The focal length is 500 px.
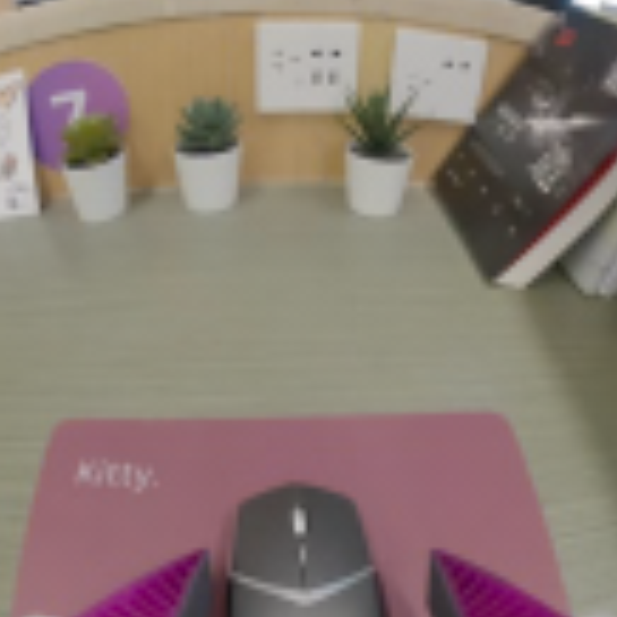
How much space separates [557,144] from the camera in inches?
13.25

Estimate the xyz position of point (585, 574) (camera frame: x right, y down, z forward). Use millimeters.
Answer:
(139, 127, 191)

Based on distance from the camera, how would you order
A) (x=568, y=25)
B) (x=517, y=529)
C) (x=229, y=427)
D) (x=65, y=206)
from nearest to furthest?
(x=517, y=529), (x=229, y=427), (x=568, y=25), (x=65, y=206)

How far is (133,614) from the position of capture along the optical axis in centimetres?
10.5

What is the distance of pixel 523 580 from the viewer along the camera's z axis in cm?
19.0

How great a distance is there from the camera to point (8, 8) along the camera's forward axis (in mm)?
379

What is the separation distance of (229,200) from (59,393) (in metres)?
0.235

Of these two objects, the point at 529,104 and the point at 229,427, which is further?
the point at 529,104

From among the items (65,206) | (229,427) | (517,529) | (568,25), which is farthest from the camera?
(65,206)

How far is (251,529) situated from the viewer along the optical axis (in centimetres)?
18.6

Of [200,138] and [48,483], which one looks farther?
[200,138]

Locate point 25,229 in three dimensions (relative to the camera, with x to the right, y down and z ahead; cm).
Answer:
(-27.3, -8.4, 42.1)

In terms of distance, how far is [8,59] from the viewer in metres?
0.361

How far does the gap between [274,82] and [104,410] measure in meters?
0.311

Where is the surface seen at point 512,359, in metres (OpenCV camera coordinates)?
(0.134, 0.031, 0.306)

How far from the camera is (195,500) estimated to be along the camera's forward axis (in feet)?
0.725

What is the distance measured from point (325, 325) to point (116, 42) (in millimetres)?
317

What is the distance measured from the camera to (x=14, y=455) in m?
0.234

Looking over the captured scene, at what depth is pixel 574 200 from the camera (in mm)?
312

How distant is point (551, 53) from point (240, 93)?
0.285 m

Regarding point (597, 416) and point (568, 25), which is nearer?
point (597, 416)

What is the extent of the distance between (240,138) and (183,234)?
11.6 cm

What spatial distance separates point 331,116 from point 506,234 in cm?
19.8
